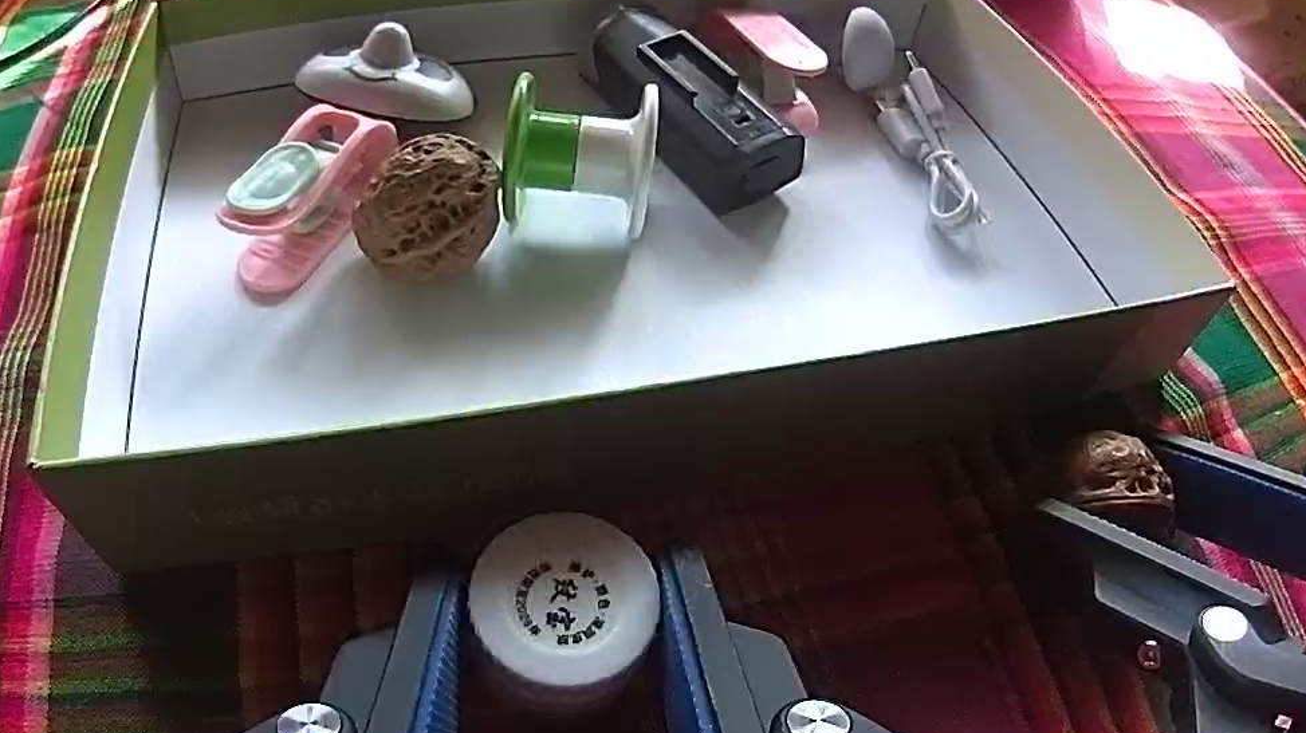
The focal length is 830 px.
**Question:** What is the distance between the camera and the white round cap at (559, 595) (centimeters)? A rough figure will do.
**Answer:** 11 centimeters or so.

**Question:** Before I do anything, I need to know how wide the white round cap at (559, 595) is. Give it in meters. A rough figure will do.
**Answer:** Approximately 0.03 meters.

